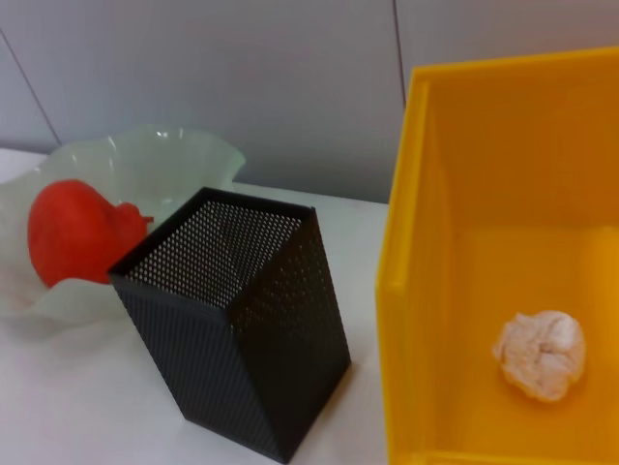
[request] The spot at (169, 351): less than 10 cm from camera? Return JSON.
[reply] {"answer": false}
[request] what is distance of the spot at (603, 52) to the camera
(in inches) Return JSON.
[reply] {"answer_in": 12.2}
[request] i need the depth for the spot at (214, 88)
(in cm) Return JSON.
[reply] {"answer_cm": 49.4}
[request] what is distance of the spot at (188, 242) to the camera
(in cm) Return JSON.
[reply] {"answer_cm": 30.4}
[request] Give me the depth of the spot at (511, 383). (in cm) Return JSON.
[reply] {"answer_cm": 30.4}
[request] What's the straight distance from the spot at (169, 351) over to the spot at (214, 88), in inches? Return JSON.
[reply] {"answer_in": 10.9}
